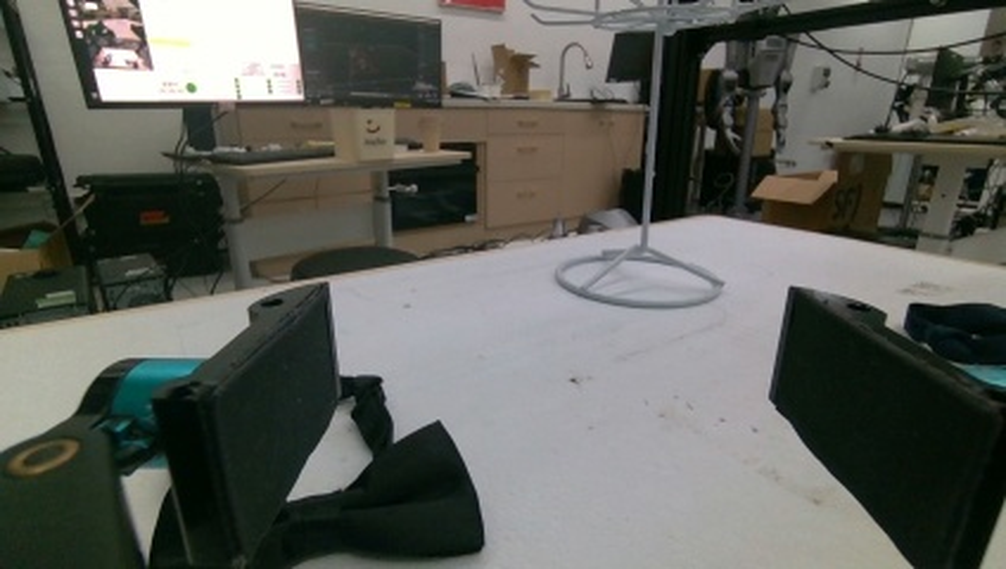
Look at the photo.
Prompt: How wide does the small box at (361, 124) measure in millimetres? Leave out the unit.
Response: 182

Prompt: What's the camera's distance to the small box at (361, 124) in millimetres? Leave out the unit.
Response: 1453

